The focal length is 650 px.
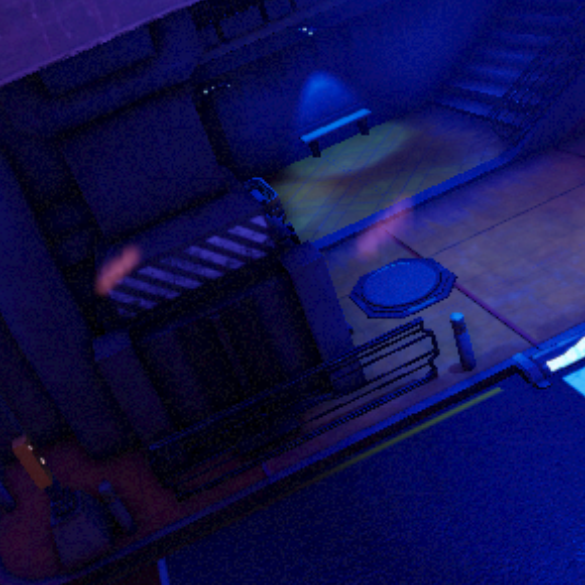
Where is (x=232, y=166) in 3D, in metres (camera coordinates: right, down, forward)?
(-1.45, -2.98, 14.82)

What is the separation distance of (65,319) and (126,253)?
5.87ft

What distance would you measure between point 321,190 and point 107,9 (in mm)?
13444

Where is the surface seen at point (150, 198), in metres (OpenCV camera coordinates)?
(-2.31, -1.52, 10.06)

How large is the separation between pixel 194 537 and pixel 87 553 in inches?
68.1

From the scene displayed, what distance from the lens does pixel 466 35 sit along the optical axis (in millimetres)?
22103

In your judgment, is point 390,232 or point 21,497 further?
point 390,232

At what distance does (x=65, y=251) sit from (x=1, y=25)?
19.5 feet

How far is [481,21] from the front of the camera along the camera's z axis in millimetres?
22056

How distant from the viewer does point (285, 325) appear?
1102cm

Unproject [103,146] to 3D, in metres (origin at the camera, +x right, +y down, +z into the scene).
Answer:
(-2.91, -2.25, 9.47)

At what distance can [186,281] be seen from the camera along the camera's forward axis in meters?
10.6

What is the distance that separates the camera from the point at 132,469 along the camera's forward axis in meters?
11.8

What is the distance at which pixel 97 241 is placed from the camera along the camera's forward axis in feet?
36.7

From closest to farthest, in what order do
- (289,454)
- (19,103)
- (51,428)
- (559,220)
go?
(19,103) < (289,454) < (51,428) < (559,220)

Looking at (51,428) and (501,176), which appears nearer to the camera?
(51,428)

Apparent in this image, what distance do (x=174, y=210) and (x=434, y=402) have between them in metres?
5.28

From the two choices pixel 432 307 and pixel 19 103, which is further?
pixel 432 307

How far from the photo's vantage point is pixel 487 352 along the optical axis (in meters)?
11.6

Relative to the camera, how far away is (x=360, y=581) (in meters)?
8.96

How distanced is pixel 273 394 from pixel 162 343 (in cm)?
196

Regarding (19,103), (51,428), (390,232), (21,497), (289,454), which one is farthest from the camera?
(390,232)

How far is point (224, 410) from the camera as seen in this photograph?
10340mm
